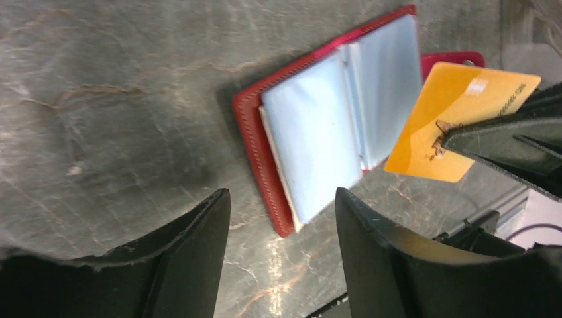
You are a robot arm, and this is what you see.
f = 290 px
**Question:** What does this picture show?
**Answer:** A dark two-fingered gripper is over a speckled grey surface where an open red wallet-like holder with pale inner panels lies, while an orange card is held by a dark pointed tool or jaw at the right.

**Question:** What's the depth to point (537,167)? [cm]
**Answer:** Roughly 17.0 centimetres from the viewpoint.

**Question:** Find the depth of the red card holder located at (252,126). [cm]
**Answer:** The red card holder located at (252,126) sits about 14.7 centimetres away.

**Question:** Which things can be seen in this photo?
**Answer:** There is an open red holder with pale panels, an orange card, dark gripper fingers, a dark pointed tool or jaw, some thin wires and a speckled grey surface.

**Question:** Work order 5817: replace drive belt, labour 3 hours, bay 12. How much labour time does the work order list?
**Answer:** The work order lists 3 hours of labour.

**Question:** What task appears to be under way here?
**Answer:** A card seems to be being put into or taken out of an open holder.

**Question:** Work out how far point (97,30) is from the camera's viewpoint. [cm]
**Answer:** About 10.6 centimetres.

